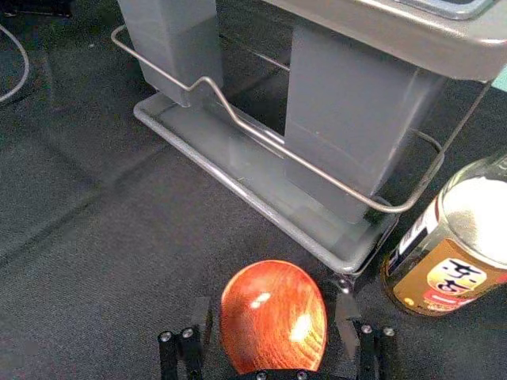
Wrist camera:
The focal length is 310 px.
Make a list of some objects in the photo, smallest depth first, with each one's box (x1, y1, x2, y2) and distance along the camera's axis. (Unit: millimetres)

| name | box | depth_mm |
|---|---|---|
| gray plastic container | [285, 22, 445, 222] | 129 |
| glass jar | [382, 149, 507, 316] | 133 |
| gray plastic container | [119, 0, 223, 107] | 201 |
| gray dish rack | [111, 25, 490, 276] | 258 |

